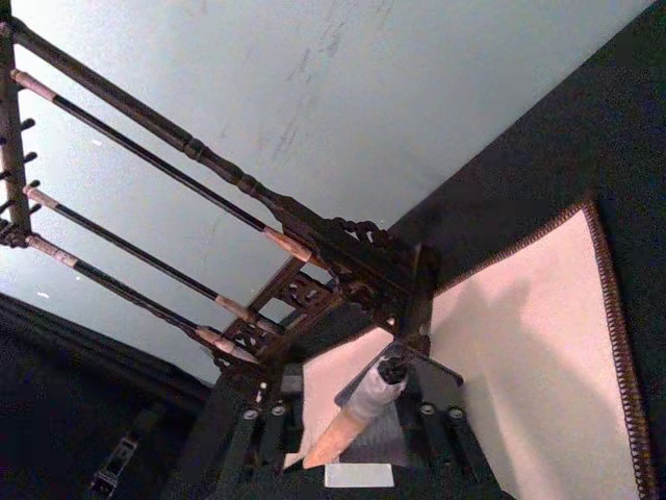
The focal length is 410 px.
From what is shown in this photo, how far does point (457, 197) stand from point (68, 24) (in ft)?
1.38

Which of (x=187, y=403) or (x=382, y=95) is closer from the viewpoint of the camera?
(x=382, y=95)

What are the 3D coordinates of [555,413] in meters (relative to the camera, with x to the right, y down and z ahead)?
(0.097, 0.070, 0.175)

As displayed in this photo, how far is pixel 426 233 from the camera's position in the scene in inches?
15.42

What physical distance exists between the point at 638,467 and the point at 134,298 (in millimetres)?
431

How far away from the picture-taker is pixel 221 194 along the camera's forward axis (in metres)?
0.54

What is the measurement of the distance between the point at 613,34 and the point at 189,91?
0.38 meters

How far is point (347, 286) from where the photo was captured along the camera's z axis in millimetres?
279

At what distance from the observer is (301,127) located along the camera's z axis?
0.43 m

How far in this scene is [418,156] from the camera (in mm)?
413

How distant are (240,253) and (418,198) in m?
0.29

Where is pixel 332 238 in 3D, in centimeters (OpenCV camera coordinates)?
(0.1, -0.9, 28.9)

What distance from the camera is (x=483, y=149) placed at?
0.38 m

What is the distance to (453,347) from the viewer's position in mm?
261

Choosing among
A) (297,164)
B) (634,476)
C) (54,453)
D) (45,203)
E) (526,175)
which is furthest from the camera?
(54,453)

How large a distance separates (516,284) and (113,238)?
321 millimetres

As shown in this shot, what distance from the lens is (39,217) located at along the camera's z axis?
705 mm

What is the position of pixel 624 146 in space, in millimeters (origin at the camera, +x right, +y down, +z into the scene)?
(162, -57, 224)

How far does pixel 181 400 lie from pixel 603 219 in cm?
108.6

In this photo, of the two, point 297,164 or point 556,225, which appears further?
point 297,164

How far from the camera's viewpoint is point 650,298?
16.7 centimetres

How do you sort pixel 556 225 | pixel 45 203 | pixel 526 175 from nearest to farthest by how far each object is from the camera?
1. pixel 556 225
2. pixel 526 175
3. pixel 45 203
